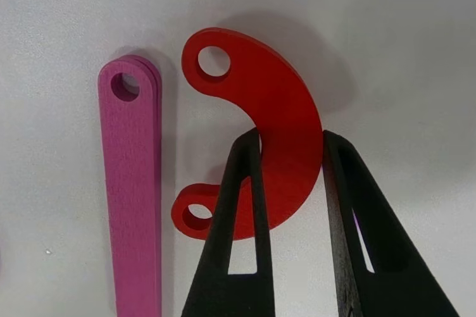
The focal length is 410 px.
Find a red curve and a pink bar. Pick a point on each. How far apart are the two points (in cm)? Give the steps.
Red curve: pixel (273, 127), depth ≈ 12.1 cm
Pink bar: pixel (133, 189), depth ≈ 14.4 cm
Offset across the image ≈ 5.2 cm
Depth offset = 14.4 - 12.1 = 2.3 cm
Total distance = √(offset across the image² + depth offset²) = √(5.2² + 2.3²) = 5.7 cm
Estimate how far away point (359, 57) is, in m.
0.12
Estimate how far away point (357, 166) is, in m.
0.11
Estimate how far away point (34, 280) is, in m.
0.18
